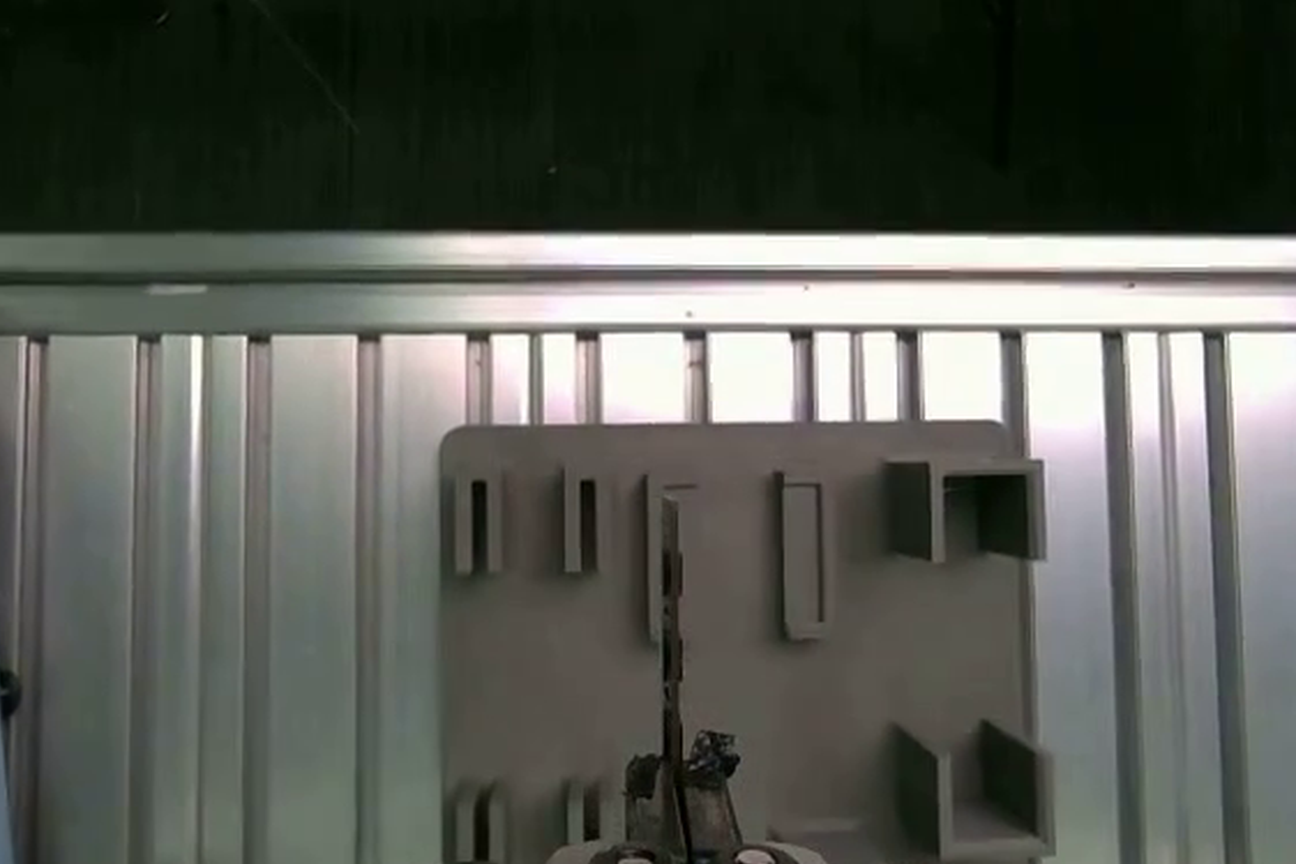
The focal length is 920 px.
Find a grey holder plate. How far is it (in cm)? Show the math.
Position in the image: (856, 584)
Opposite edges: (446, 664), (1029, 657)
Apparent size = sqrt((1029 - 446)^2 + (664 - 657)^2) = 583 px
Real size ≈ 20.9 cm
Distance = focal length * real size / apparent size = 920 * 20.9 / 583 = 33.0 cm
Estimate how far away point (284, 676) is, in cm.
32.2
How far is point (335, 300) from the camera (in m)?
0.33
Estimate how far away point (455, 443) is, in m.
0.32
